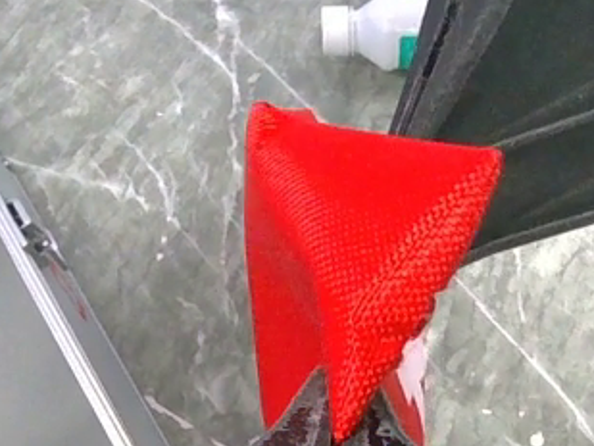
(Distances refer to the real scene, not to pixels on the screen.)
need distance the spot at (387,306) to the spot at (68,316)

My estimate is 230 mm.

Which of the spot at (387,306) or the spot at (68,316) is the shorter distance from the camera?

It's the spot at (387,306).

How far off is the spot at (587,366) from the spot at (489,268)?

It's about 75 mm.

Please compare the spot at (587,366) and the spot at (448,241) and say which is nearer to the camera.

It looks like the spot at (448,241) is nearer.

